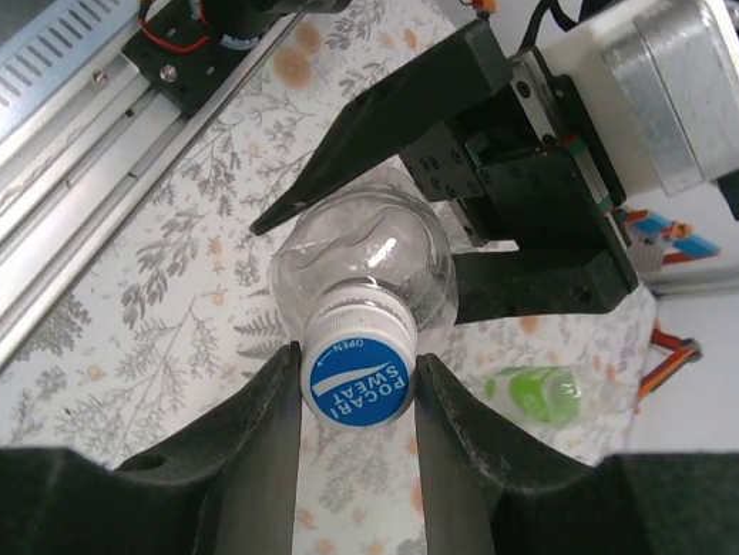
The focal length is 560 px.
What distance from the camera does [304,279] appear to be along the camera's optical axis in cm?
18.3

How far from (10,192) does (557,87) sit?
354 mm

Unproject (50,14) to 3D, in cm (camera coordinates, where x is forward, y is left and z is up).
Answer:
(40.3, 22.9, 18.9)

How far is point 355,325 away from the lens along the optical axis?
13.7cm

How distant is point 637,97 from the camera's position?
0.135 m

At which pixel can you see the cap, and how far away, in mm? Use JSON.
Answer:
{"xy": [358, 373], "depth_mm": 136}

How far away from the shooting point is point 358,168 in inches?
8.37

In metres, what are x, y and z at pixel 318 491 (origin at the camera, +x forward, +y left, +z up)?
(0.483, 0.045, -0.187)

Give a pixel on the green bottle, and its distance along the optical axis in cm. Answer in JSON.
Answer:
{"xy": [551, 392], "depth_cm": 54.1}

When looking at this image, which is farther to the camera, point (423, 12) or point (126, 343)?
point (423, 12)

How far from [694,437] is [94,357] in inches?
30.89

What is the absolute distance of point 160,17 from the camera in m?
0.445

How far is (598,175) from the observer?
0.193 meters

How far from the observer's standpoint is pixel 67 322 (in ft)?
1.251

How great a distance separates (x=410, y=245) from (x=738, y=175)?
9.1 cm

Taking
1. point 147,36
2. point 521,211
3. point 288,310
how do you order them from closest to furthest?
point 288,310
point 521,211
point 147,36

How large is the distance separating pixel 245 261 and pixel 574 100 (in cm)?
33.8

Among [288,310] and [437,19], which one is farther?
[437,19]

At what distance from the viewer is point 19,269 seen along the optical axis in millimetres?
368
